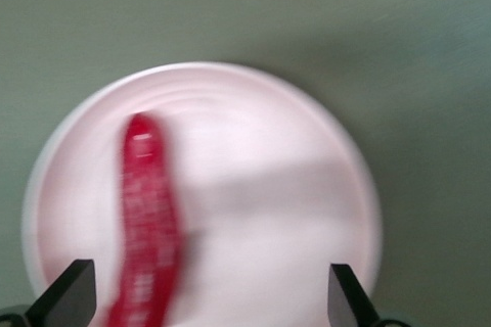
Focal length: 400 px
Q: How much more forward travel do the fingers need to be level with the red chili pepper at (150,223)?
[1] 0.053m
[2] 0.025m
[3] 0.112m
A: 1
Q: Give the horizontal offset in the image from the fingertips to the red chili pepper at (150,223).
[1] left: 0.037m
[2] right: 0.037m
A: 1
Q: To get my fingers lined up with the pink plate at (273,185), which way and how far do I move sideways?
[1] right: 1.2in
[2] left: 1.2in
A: 1
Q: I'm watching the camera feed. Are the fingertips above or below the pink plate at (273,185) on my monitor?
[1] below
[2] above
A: 1
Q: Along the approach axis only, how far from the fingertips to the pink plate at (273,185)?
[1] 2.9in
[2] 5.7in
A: 1
